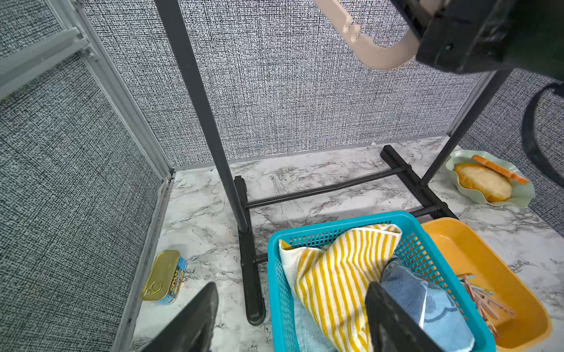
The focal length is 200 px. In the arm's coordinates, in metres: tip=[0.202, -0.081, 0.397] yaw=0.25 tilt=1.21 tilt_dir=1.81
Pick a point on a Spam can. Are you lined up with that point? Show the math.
Spam can: at (165, 277)
Going straight down, the gripper lands at: (283, 351)
Offset right in the picture ≈ -0.249 m
Offset up in the picture ≈ 0.109 m
Picture right, in the arm's axes = (cos(yaw), sin(yaw)) = (cos(0.25), sin(0.25)) = (0.969, 0.247)
Picture up, in the arm's axes = (-sin(yaw), cos(yaw)) = (-0.247, 0.969)
Move = offset right × picture right + offset up × picture up = -0.249 × (0.969, 0.247) + 0.109 × (-0.247, 0.969) = (-0.268, 0.044) m
Goal = tip + move = (0.202, -0.081) + (-0.268, 0.044) = (-0.066, -0.037) m
Length of the move = √((-0.268)² + 0.044²) = 0.272 m
Lined up (within 0.02 m)? 0.272 ≥ 0.02, so no
